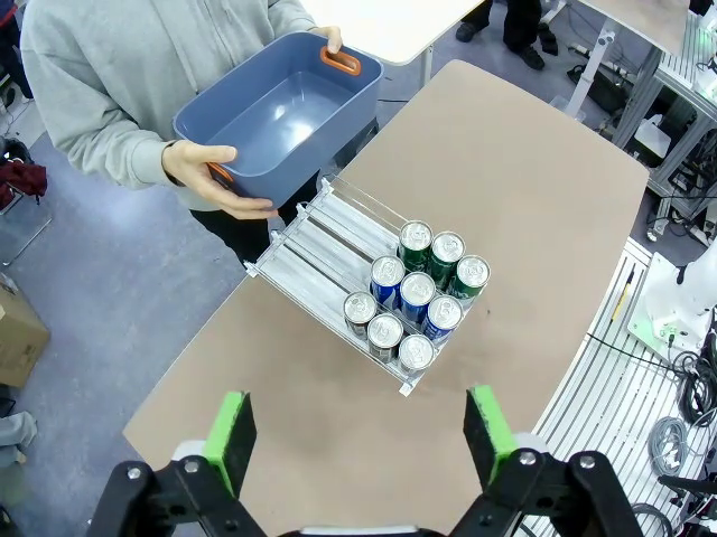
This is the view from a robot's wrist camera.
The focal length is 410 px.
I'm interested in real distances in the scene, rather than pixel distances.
dist the point at (258,410) to the point at (378,386) ... 21.5 centimeters
the point at (571,21) range from camera ... 240.4 centimeters
the point at (615,173) or the point at (378,386) farther away ... The point at (615,173)
closest to lens, the point at (258,410) or the point at (119,396) ... The point at (258,410)
deeper object, the point at (36,179) vs the point at (189,33) ... The point at (36,179)
dist the point at (119,396) to the point at (571,21) ... 381.6 centimeters
line length the point at (615,173) to the point at (36,179) ... 269.3 centimeters
